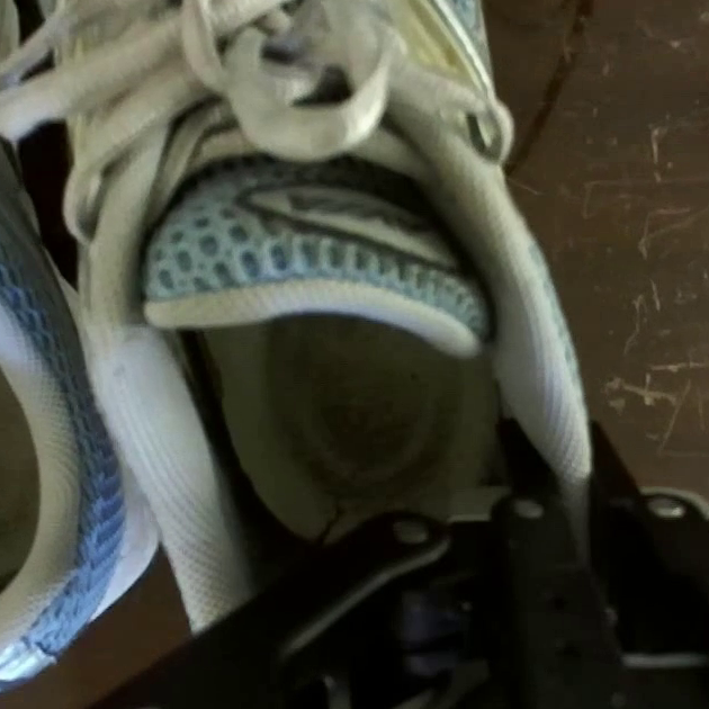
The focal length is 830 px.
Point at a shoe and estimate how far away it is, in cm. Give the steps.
Position in the image: (294, 218)
Edges: (84, 307), (505, 183)
Span in the image = sqrt((505 - 84)^2 + (307 - 183)^2) = 439 px
Actual span: about 6.7 cm
Distance from the camera = focal length * actual span / span in the image = 830 * 6.7 / 439 = 12.7 cm
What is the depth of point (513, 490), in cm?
14.0
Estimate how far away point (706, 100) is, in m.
0.287
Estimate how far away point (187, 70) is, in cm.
12.0
